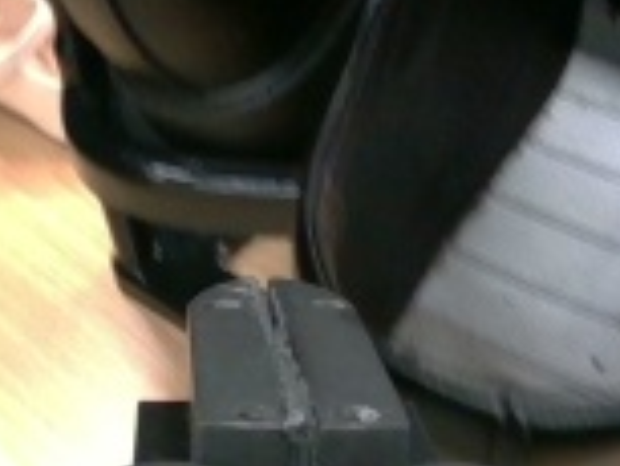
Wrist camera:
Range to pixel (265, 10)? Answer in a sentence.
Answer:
Pixel (265, 10) lies at roughly 227 mm from the camera.
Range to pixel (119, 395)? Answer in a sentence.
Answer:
Pixel (119, 395) lies at roughly 338 mm from the camera.
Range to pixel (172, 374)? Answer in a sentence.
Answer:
Pixel (172, 374) lies at roughly 344 mm from the camera.
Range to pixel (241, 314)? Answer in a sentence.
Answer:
Pixel (241, 314) lies at roughly 110 mm from the camera.
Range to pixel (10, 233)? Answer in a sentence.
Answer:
Pixel (10, 233) lies at roughly 400 mm from the camera.
